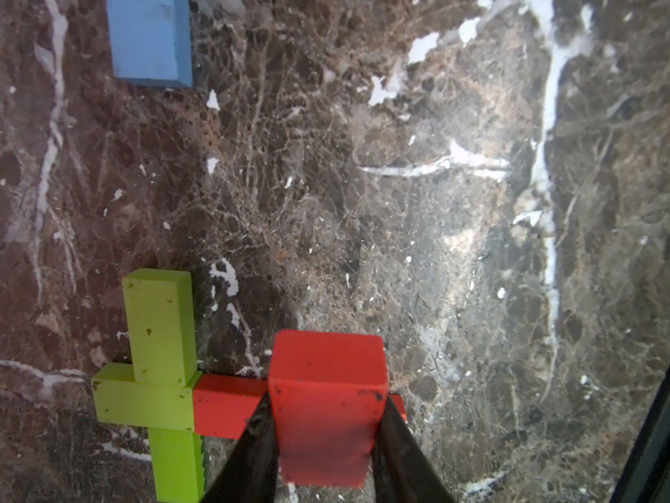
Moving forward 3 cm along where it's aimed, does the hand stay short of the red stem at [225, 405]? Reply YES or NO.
YES
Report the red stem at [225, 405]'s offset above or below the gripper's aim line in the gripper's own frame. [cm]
down by 6.2 cm
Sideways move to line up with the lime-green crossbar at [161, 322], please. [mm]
left by 88 mm
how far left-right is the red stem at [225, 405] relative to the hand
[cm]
left by 5.7 cm
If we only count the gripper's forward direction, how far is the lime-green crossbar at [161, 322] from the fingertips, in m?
about 0.054 m
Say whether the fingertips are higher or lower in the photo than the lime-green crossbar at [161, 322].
lower
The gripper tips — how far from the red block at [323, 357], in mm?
about 28 mm
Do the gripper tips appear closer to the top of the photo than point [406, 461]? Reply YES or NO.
YES
